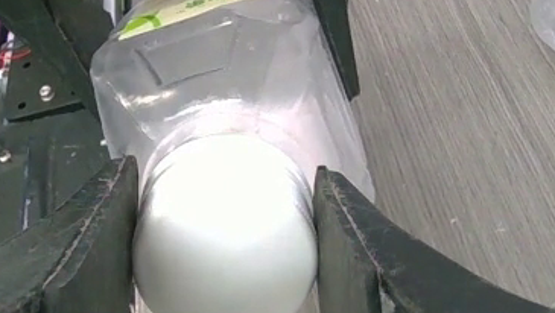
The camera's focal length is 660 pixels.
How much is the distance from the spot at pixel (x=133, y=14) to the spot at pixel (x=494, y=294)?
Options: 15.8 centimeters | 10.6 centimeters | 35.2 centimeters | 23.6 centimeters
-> 15.8 centimeters
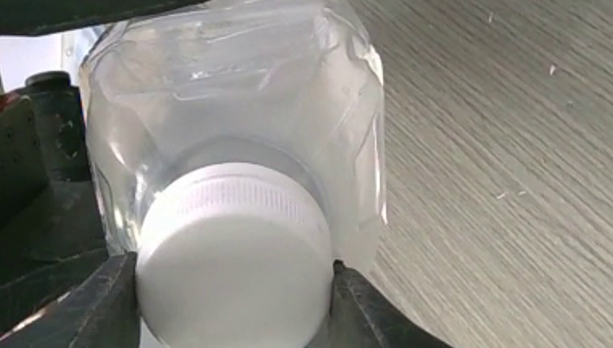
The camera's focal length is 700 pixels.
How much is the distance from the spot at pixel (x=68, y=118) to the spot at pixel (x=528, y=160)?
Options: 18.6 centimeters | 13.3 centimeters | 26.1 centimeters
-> 18.6 centimeters
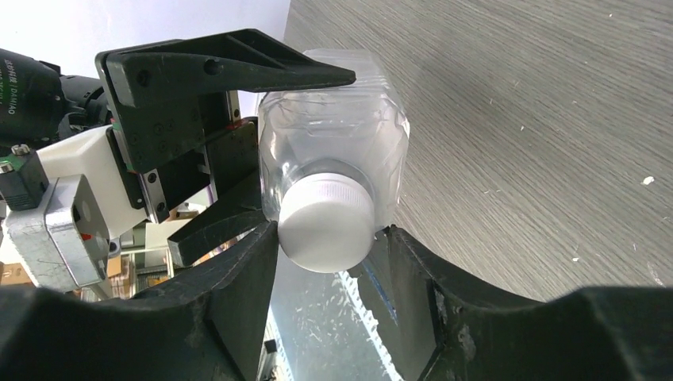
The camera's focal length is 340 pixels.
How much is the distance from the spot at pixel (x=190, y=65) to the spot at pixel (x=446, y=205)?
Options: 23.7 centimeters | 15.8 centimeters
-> 23.7 centimeters
